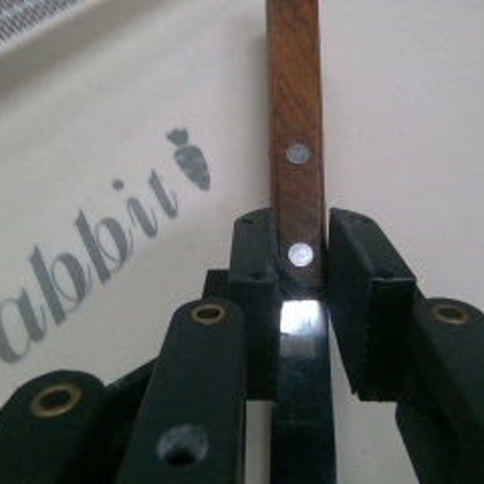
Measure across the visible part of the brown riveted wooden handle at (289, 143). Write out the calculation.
Real span ≈ 1.2 cm
Edge pixels: (272, 144), (322, 143)
Span in the image = √((322 - 272)² + (144 - 143)²) = 50 px
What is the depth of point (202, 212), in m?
0.119
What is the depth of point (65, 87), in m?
0.120
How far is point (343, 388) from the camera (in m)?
0.104
